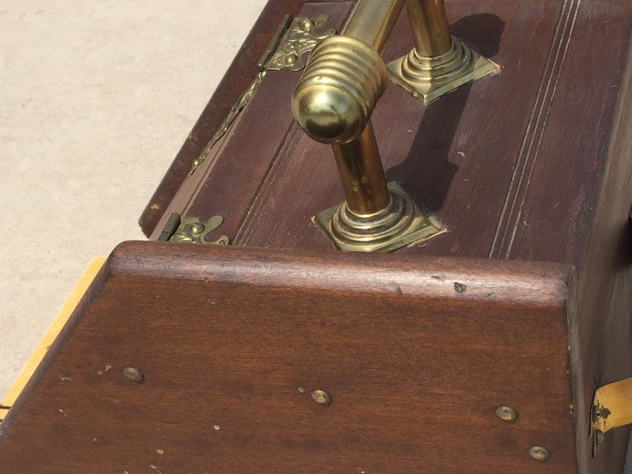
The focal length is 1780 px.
Question: How long is the square brass mounting plate near (394, 241) from one end to the other?
Answer: approx. 71 millimeters

Question: Tell me the distance between the camera and the brass fitting near (339, 89).
Answer: approx. 888 millimeters

Question: Is the breadth of the brass fitting near (339, 89) smaller than 100 millimeters?
Answer: yes

Question: Find the depth of the square brass mounting plate near (394, 241).
Answer: approx. 983 millimeters

